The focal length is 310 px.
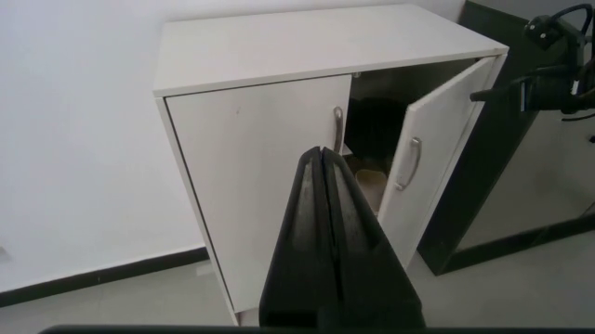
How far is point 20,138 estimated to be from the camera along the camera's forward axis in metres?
0.628

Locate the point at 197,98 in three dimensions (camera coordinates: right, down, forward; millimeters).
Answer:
(-118, -87, 364)

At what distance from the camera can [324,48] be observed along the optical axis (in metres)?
0.443

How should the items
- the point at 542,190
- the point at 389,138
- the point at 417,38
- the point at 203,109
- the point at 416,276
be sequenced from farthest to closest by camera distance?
the point at 416,276 → the point at 542,190 → the point at 389,138 → the point at 417,38 → the point at 203,109

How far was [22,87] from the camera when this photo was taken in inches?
22.43

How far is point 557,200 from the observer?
35.92 inches

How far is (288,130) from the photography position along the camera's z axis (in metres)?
0.434

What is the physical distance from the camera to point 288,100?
1.325 feet

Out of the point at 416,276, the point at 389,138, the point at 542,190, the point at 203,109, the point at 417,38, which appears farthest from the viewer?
the point at 416,276

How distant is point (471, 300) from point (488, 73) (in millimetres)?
815

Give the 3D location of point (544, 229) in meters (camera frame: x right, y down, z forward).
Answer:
(0.855, 0.201, 1.044)

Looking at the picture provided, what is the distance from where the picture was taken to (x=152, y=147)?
721 millimetres

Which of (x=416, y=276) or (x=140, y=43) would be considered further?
(x=416, y=276)

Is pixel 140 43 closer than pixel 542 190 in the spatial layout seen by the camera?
Yes

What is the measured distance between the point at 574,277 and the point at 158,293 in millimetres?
1411

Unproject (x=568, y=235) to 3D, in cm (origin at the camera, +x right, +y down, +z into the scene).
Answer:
(104.6, 24.5, 116.5)

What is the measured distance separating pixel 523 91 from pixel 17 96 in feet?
2.752

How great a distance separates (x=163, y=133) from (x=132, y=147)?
0.263 feet

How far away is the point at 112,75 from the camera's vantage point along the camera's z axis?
59.6 centimetres

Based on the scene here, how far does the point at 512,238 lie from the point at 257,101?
103.7 cm

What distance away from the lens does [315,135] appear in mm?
458

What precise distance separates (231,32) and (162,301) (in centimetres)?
83.8

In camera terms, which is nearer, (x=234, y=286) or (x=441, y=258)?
(x=234, y=286)
